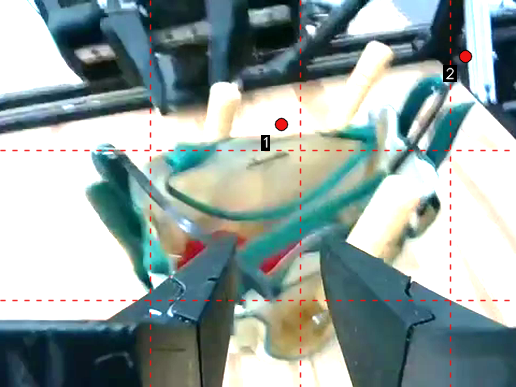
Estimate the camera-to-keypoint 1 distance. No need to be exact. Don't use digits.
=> forty-five centimetres
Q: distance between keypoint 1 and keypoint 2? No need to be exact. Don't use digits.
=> twenty-nine centimetres
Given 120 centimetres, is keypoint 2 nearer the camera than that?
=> yes
